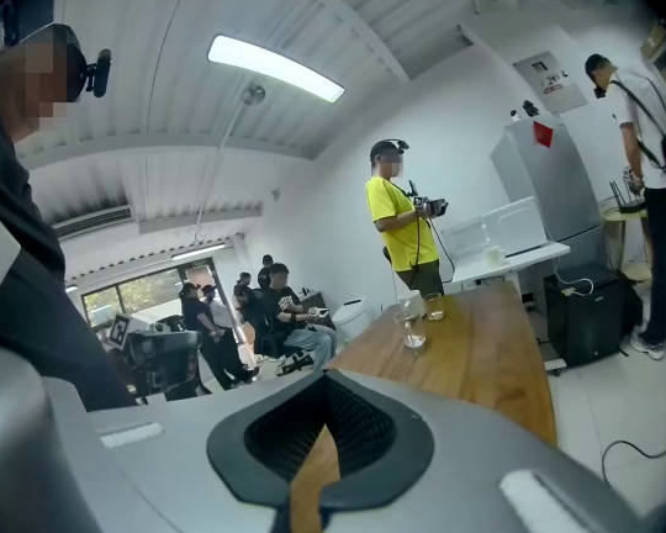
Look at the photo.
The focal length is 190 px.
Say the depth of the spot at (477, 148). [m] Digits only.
1.376
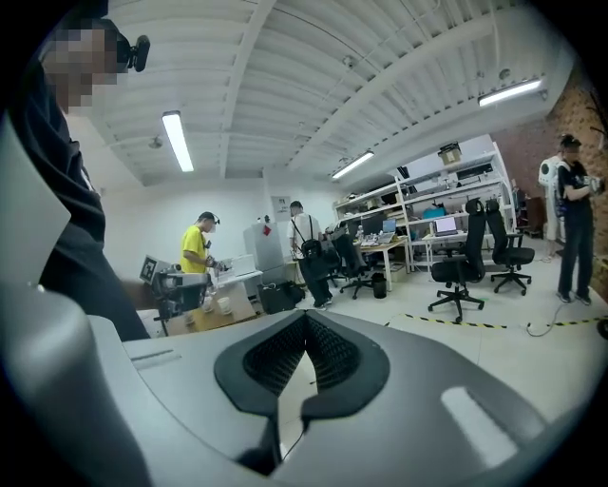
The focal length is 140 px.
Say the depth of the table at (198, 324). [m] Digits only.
0.629
